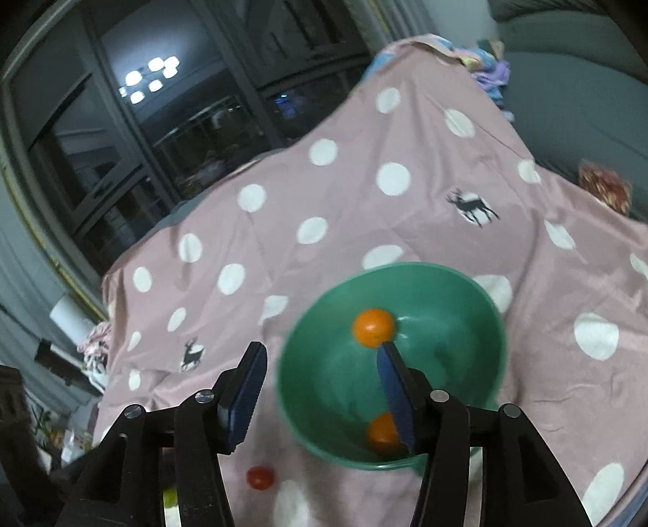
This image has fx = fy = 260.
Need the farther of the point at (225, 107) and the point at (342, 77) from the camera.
The point at (342, 77)

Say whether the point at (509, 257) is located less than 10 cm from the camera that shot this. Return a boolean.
False

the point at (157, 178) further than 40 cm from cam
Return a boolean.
True

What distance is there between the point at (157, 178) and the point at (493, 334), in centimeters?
Roughly 130.7 cm

